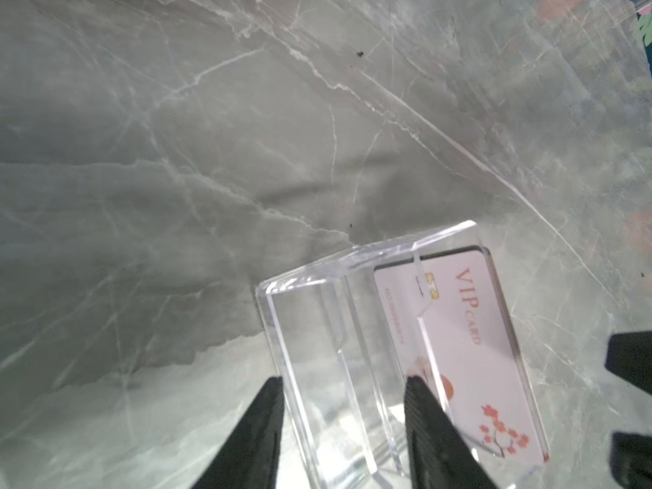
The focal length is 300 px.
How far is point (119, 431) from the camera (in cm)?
11.6
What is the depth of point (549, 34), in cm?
33.7
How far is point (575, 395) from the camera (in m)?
0.257
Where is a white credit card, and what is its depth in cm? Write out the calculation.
Location: (446, 288)
Opposite edges: (429, 255), (486, 449)
Apparent size = sqrt((486 - 429)^2 + (449 - 255)^2) = 202 px
True size: about 8.4 cm
Depth = focal length * true size / apparent size = 300 * 8.4 / 202 = 12.5 cm
